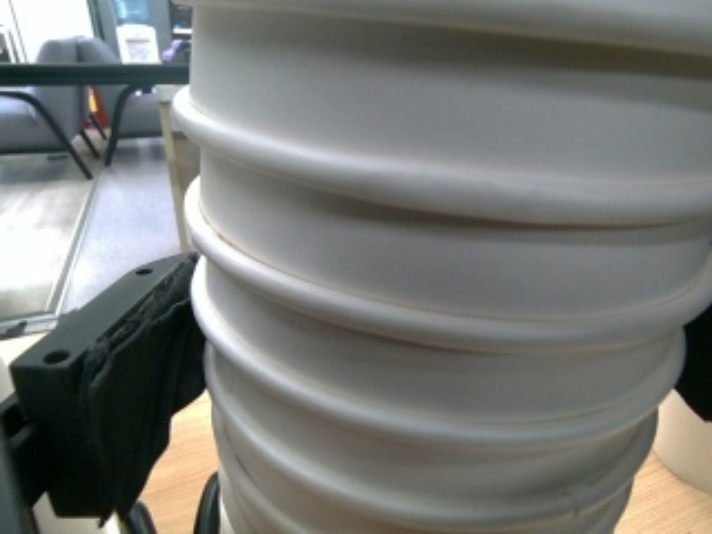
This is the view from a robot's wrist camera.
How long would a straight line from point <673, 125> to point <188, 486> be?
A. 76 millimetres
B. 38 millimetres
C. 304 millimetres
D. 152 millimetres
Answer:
C. 304 millimetres
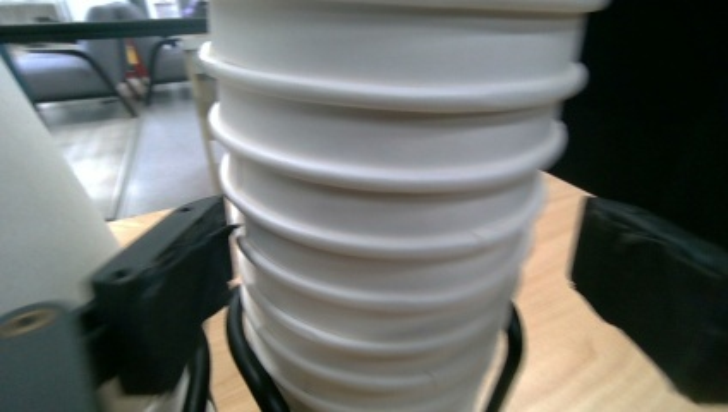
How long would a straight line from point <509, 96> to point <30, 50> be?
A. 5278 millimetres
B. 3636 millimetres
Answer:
B. 3636 millimetres
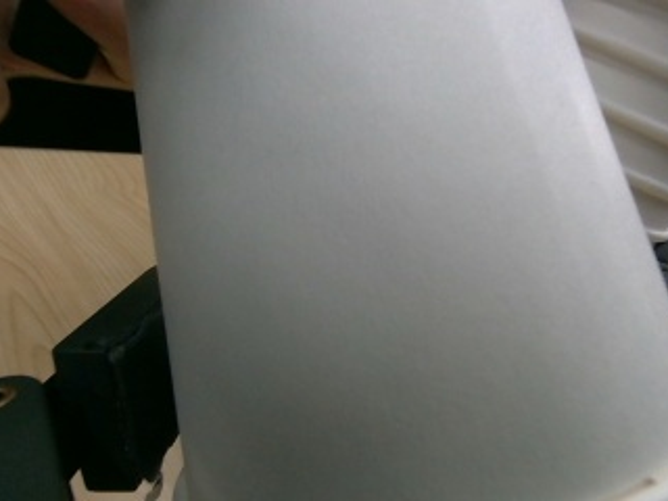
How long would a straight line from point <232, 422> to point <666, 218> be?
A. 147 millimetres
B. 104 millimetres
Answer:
A. 147 millimetres
